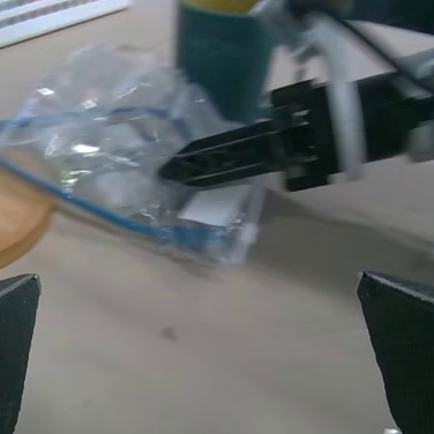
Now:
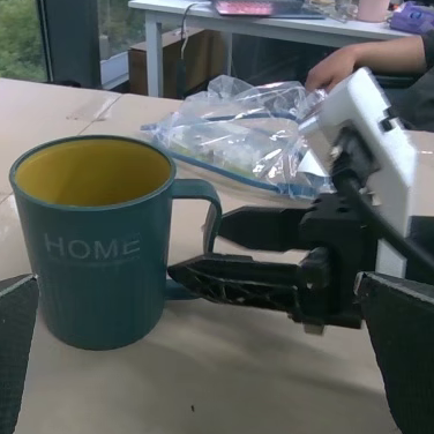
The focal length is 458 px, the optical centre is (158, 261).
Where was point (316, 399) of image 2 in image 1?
[345, 174]
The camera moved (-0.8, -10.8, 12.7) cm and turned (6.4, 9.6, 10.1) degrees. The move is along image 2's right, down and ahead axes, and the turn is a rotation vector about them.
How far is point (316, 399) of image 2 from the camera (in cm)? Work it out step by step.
Same point in image 1: (345, 174)
Lens distortion: small
Corrected for the turn = (345, 174) rotated by (-6.4, -9.6, -10.1) degrees = (246, 206)
Disparity in y = 206 − 399 = -193 px
Pixels from centre = 206 − 261 = -55 px
Depth = (focal length × move down − pixels from centre × move ahead) / disparity = (458 × (-10.8) − (-55) × 12.7) / (-193) = (-4946.4 − (-698.5)) / (-193) = -4247.9 / (-193) = 22.0 cm
